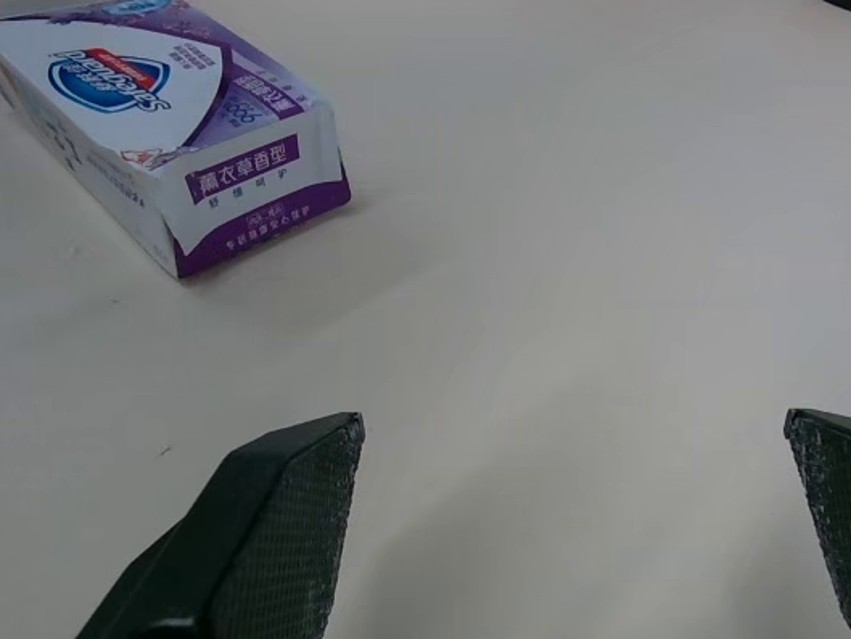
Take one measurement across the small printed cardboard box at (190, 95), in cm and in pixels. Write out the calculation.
True span: about 6.6 cm
Edges: (92, 191), (245, 42)
Span in the image = sqrt((245 - 92)^2 + (191 - 42)^2) = 214 px
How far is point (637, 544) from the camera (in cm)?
13.0
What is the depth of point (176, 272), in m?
0.170
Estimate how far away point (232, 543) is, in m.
0.061
